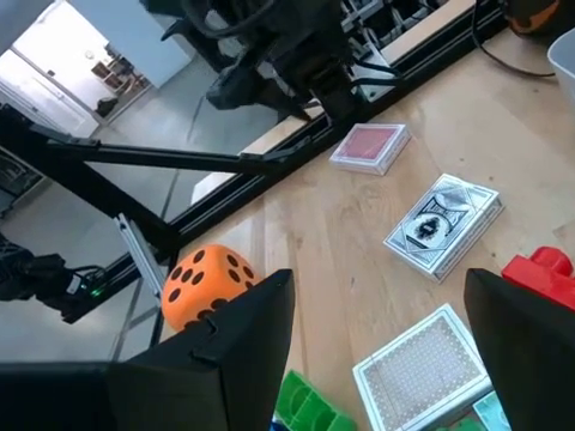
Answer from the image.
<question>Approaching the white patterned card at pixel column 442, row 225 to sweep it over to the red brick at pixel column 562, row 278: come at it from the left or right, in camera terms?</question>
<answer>left</answer>
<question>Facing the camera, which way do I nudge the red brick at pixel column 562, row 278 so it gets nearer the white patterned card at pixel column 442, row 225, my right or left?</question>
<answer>right</answer>
